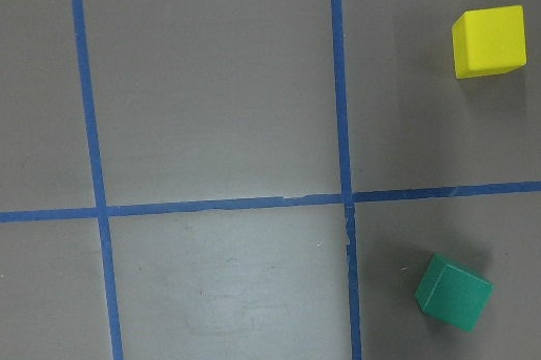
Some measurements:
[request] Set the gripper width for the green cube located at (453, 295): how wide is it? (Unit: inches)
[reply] Best guess: 2 inches.
